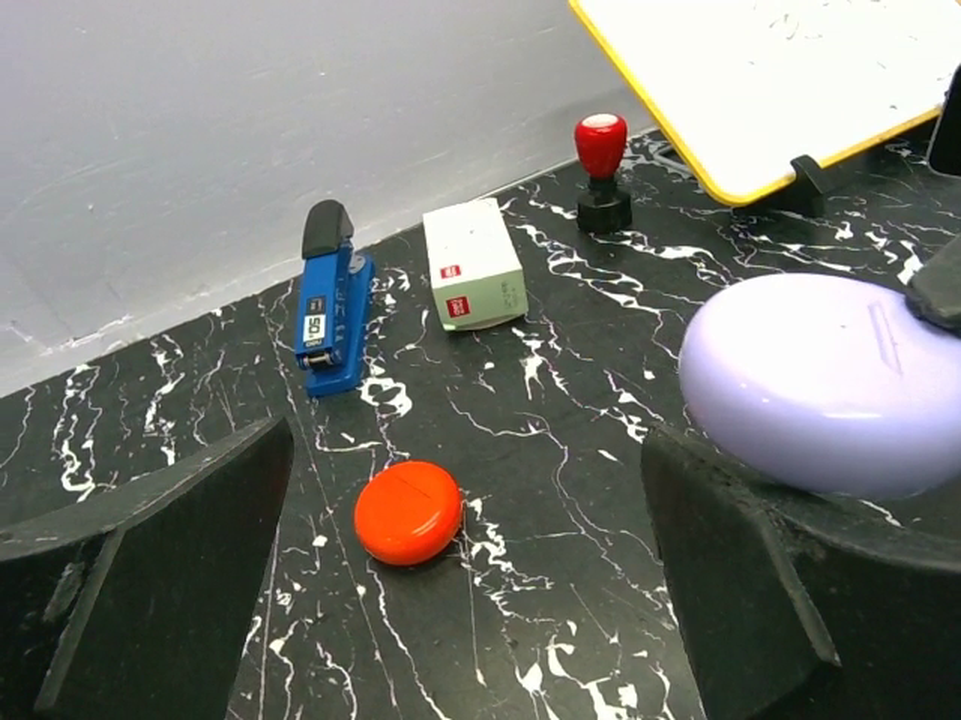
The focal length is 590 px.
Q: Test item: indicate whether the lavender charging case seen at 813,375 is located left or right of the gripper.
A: Right, judging by the image.
